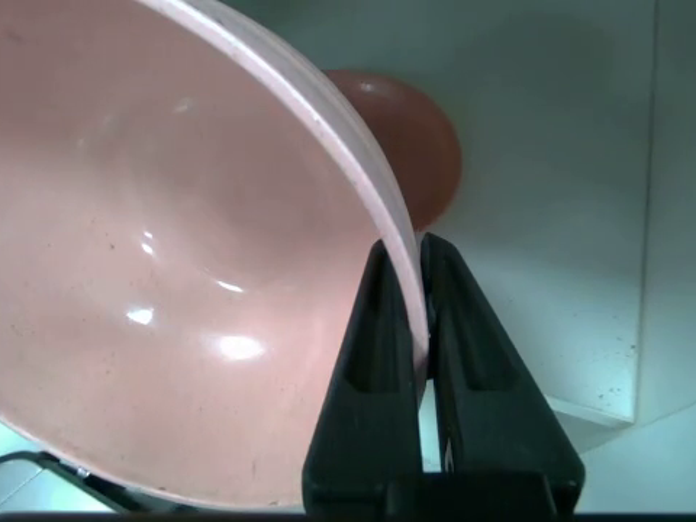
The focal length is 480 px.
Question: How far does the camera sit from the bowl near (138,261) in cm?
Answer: Depth: 16.3 cm.

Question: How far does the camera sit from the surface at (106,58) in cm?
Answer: Depth: 12.5 cm.

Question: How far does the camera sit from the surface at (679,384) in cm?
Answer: Depth: 20.0 cm.

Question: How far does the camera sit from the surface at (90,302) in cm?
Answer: Depth: 16.1 cm.

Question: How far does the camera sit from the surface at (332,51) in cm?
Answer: Depth: 35.0 cm.

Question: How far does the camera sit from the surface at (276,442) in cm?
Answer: Depth: 14.1 cm.

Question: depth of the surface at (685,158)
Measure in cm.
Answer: The surface at (685,158) sits about 25.2 cm away.

